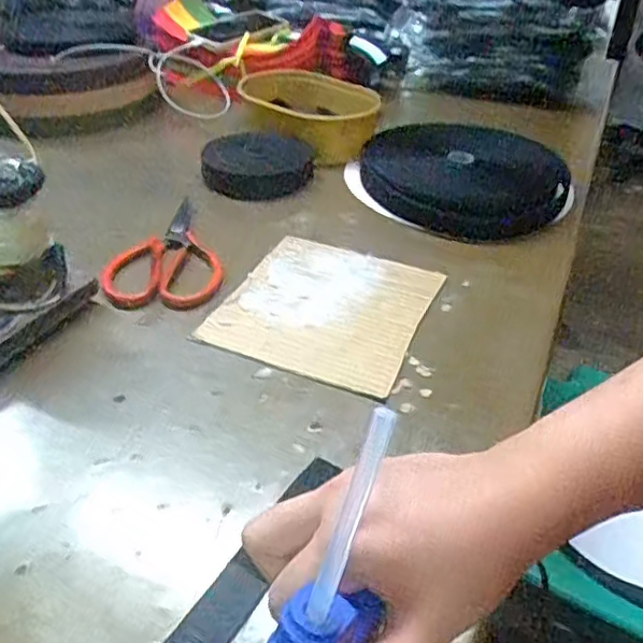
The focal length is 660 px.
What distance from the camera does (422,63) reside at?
0.92 m

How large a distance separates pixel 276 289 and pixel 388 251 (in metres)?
0.14

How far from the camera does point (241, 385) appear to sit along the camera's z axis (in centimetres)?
46.7

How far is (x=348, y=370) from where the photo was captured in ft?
1.58

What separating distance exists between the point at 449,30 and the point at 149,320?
0.62 meters

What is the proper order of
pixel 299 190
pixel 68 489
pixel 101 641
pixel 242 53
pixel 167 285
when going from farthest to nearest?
pixel 242 53 > pixel 299 190 > pixel 167 285 > pixel 68 489 > pixel 101 641

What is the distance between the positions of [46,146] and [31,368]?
0.37 meters

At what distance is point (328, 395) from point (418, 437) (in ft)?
0.23

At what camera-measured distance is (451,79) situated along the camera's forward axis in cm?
92.9

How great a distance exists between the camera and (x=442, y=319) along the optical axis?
0.54m

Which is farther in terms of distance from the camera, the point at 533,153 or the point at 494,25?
the point at 494,25

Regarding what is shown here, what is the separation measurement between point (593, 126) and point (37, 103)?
0.73 m

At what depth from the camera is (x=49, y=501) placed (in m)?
0.38

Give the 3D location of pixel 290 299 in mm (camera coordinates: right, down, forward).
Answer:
(-25, -18, 540)

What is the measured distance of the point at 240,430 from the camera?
0.43m

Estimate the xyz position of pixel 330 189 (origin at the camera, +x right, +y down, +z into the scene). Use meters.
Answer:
(0.010, -0.139, 0.694)

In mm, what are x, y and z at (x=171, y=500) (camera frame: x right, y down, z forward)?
(-88, 105, 384)

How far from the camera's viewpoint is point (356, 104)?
0.81 metres

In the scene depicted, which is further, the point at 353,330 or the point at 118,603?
the point at 353,330

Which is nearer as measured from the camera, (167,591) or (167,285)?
(167,591)

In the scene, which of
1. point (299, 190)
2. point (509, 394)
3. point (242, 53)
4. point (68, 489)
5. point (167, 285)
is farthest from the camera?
point (242, 53)

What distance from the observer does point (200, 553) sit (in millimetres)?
358

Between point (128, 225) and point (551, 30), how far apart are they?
0.60 m
